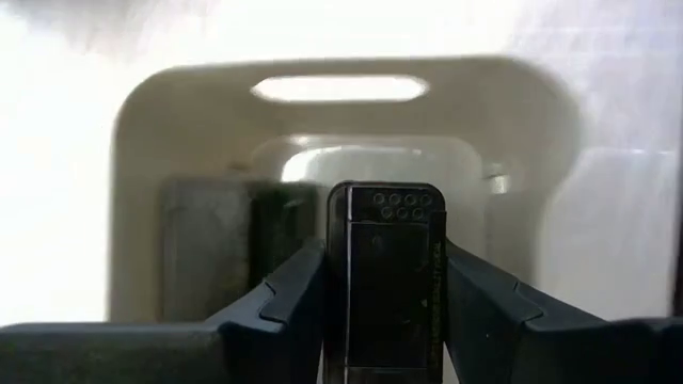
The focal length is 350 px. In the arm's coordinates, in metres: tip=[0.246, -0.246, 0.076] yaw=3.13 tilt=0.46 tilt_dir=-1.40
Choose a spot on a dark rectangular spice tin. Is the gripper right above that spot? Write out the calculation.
Dark rectangular spice tin: at (385, 280)
Where the gripper would land: (376, 255)
Error right in the image ≈ 0.002 m
Error up in the image ≈ -0.004 m
Image right, in the arm's axes = (cos(yaw), sin(yaw)) = (cos(3.13), sin(3.13)) = (-1.000, 0.012)
Image up, in the arm's axes = (-sin(yaw), cos(yaw)) = (-0.012, -1.000)
Move = error right · image right + error up · image up = 0.002 · (-1.000, 0.012) + (-0.004) · (-0.012, -1.000) = (-0.002, 0.004) m
Target = tip + move = (0.246, -0.246) + (-0.002, 0.004) = (0.244, -0.242) m
Length of the move = √((-0.002)² + 0.004²) = 0.004 m
Lined up (within 0.02 m)? 0.004 < 0.02, so yes
